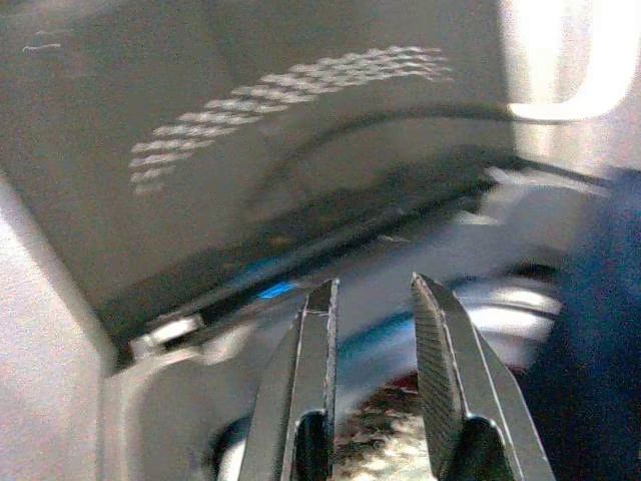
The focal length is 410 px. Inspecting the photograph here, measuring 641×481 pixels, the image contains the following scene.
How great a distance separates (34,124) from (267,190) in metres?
0.169

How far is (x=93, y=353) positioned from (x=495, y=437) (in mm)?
338

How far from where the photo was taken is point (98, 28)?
0.273 meters

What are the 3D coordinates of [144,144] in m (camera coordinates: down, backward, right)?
(-0.070, -0.298, -0.132)

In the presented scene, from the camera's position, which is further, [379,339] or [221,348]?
[379,339]

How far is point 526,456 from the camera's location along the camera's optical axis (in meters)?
0.061

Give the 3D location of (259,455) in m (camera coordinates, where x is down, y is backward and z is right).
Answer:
(0.034, -0.064, -0.010)

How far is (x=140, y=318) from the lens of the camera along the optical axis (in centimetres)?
33.3

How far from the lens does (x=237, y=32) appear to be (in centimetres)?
30.2

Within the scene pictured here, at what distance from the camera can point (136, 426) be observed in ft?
0.940

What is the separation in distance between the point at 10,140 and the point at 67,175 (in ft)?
0.124

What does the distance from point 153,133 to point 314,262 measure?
0.173 meters

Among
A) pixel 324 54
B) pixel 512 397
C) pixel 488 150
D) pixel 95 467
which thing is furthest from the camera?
pixel 488 150

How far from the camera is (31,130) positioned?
27.0 centimetres

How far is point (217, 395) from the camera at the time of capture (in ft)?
1.117

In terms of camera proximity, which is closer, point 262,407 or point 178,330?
point 262,407

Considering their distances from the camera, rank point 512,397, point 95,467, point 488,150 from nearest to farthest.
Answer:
point 512,397, point 95,467, point 488,150

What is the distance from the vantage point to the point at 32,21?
261 millimetres

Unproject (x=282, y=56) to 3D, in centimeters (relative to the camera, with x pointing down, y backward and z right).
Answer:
(-14.4, -31.6, -3.2)

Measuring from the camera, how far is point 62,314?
0.306 m

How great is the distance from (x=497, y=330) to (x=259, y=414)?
0.418 m

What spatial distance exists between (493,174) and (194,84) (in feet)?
0.988

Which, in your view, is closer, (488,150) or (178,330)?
(178,330)
